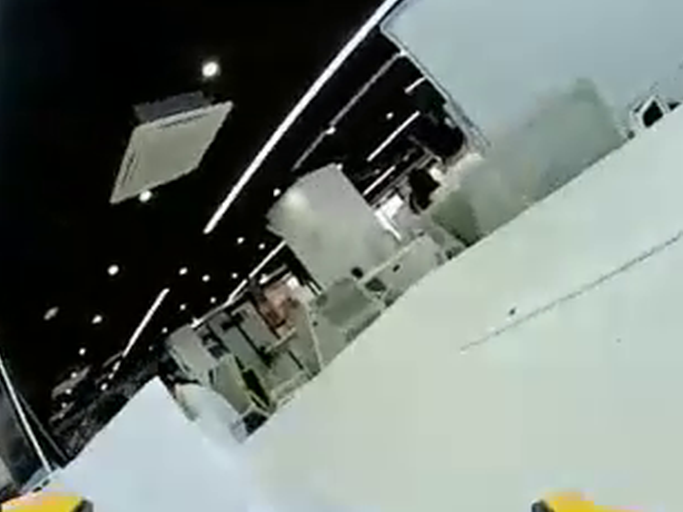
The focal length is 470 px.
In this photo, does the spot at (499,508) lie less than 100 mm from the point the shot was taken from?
no
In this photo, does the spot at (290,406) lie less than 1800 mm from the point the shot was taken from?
yes
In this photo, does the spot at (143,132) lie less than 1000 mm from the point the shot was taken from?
no
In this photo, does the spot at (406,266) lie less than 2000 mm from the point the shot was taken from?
no
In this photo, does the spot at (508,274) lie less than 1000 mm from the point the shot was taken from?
yes
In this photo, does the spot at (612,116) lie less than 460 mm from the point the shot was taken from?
no
